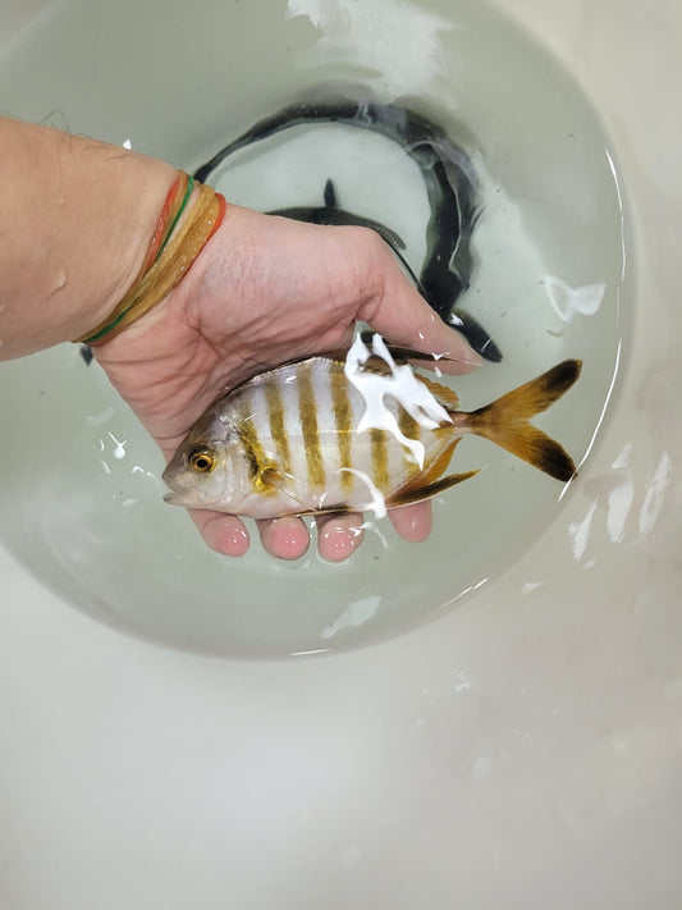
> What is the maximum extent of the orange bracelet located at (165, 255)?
66 mm
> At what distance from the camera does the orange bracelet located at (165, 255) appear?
370 mm
